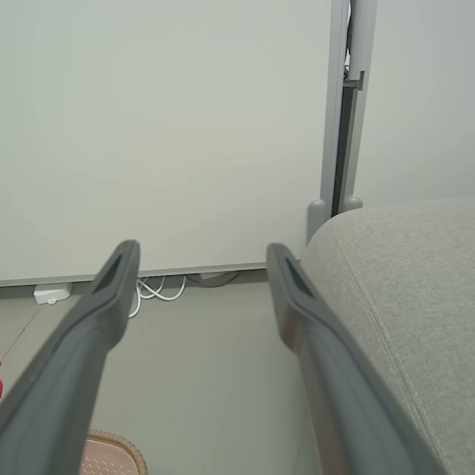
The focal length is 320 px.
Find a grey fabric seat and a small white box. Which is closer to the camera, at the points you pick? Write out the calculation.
Grey fabric seat: at (473, 287), depth ≈ 26.9 cm
Small white box: at (51, 292), depth ≈ 88.5 cm
Depths: 26.9 < 88.5
Closer: grey fabric seat
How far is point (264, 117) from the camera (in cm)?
63.7
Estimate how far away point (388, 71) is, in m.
0.584
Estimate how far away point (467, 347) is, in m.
0.227
